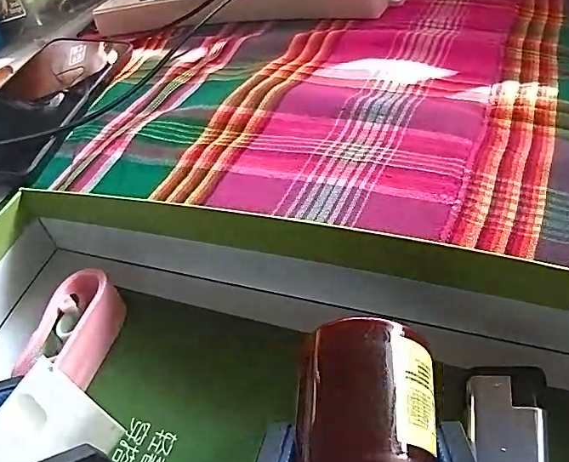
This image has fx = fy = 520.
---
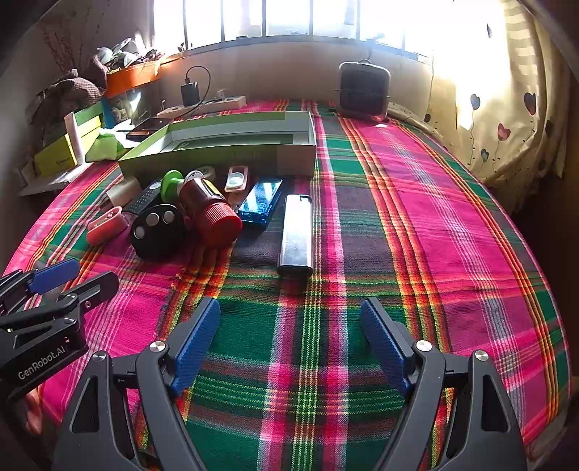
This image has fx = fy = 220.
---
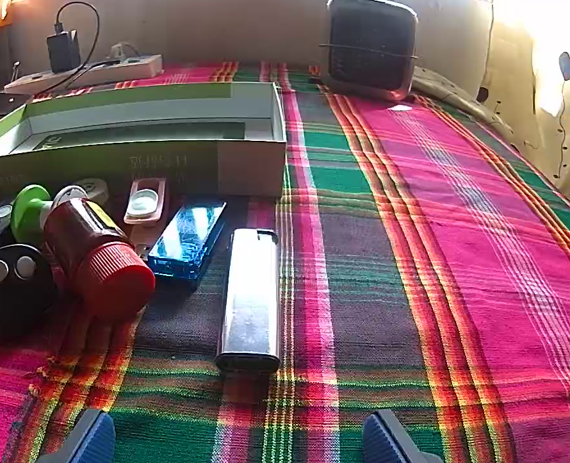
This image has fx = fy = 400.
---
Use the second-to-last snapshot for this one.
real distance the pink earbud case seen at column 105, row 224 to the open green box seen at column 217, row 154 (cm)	13.1
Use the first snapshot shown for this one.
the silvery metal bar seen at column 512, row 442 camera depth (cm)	10.8
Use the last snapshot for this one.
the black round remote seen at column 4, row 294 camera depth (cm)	12.9
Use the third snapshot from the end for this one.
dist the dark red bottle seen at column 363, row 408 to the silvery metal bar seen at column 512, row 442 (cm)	4.0
